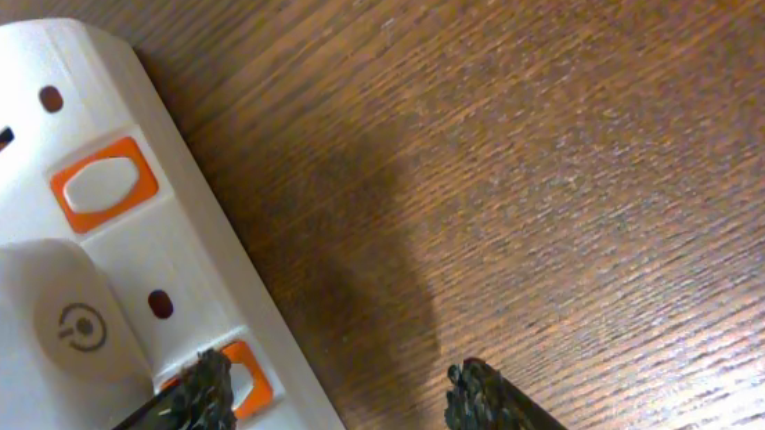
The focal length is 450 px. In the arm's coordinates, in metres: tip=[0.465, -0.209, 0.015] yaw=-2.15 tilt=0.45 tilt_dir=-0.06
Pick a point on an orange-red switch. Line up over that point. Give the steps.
Orange-red switch: at (252, 382)
Going straight down, the gripper lands at: (367, 344)
Gap right in the image ≈ -0.022 m
Gap up in the image ≈ -0.003 m
Image right, in the arm's axes = (cos(yaw), sin(yaw)) = (cos(-2.15), sin(-2.15)) = (-0.547, -0.837)
Image up, in the arm's axes = (-sin(yaw), cos(yaw)) = (0.837, -0.547)
Move = gap right × image right + gap up × image up = -0.022 × (-0.547, -0.837) + (-0.003) × (0.837, -0.547) = (0.010, 0.020) m
New position = tip + move = (0.465, -0.209) + (0.010, 0.020) = (0.475, -0.189) m
Distance to move = √(0.010² + 0.020²) = 0.022 m
Lined up to begin with (within 0.02 m)? 0.022 ≥ 0.02, so no
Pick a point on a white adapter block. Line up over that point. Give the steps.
White adapter block: at (28, 331)
Going straight down, the gripper lands at: (367, 344)
Gap right in the image ≈ -0.046 m
Gap up in the image ≈ 0.015 m
Image right, in the arm's axes = (cos(yaw), sin(yaw)) = (cos(-2.15), sin(-2.15)) = (-0.547, -0.837)
Image up, in the arm's axes = (-sin(yaw), cos(yaw)) = (0.837, -0.547)
Move = gap right × image right + gap up × image up = -0.046 × (-0.547, -0.837) + 0.015 × (0.837, -0.547) = (0.038, 0.030) m
New position = tip + move = (0.465, -0.209) + (0.038, 0.030) = (0.503, -0.179) m
Distance to move = √(0.038² + 0.030²) = 0.048 m
Lined up to begin with (within 0.02 m)? 0.048 ≥ 0.02, so no
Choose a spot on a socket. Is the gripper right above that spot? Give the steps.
Socket: at (188, 244)
Going straight down, the gripper lands at: (367, 344)
Gap right in the image ≈ -0.038 m
Gap up in the image ≈ 0.027 m
Image right, in the arm's axes = (cos(yaw), sin(yaw)) = (cos(-2.15), sin(-2.15)) = (-0.547, -0.837)
Image up, in the arm's axes = (-sin(yaw), cos(yaw)) = (0.837, -0.547)
Move = gap right × image right + gap up × image up = -0.038 × (-0.547, -0.837) + 0.027 × (0.837, -0.547) = (0.043, 0.017) m
New position = tip + move = (0.465, -0.209) + (0.043, 0.017) = (0.508, -0.192) m
Distance to move = √(0.043² + 0.017²) = 0.046 m
Lined up (within 0.02 m)? 0.046 ≥ 0.02, so no
